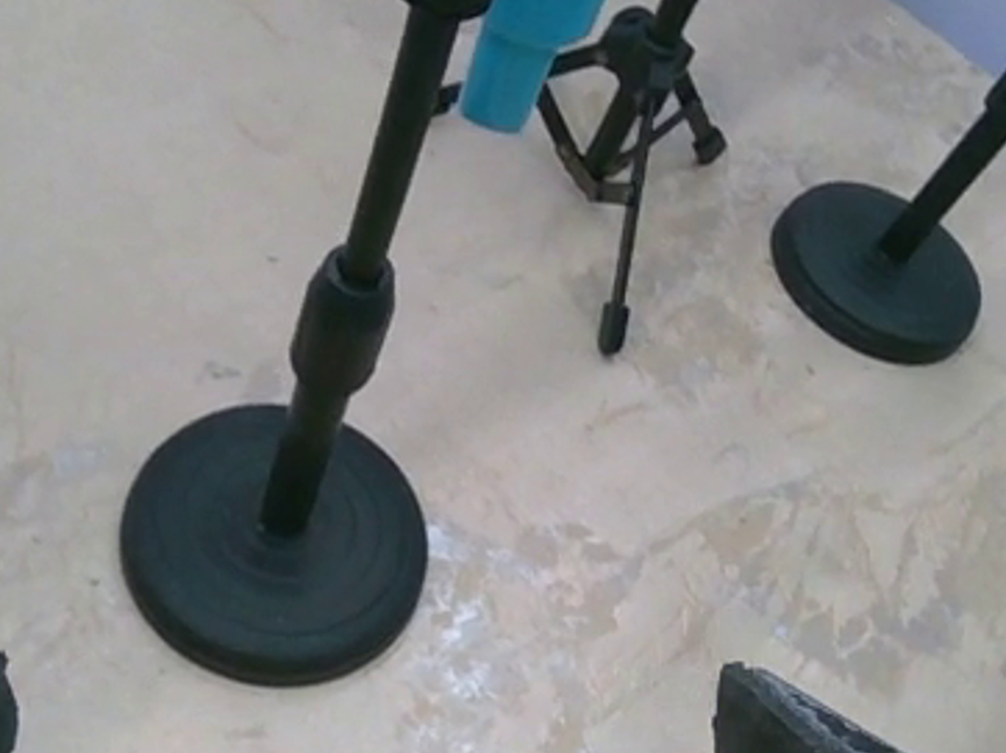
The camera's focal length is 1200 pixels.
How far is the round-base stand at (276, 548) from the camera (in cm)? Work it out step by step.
Real span ≈ 10.8 cm
Edges: (126, 502), (420, 593)
Apparent span = sqrt((420 - 126)^2 + (593 - 502)^2) = 308 px
Distance from the camera = focal length * real span / apparent span = 1200 * 10.8 / 308 = 42.1 cm
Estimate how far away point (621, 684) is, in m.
0.441
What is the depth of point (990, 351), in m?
0.599
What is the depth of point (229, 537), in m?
0.413
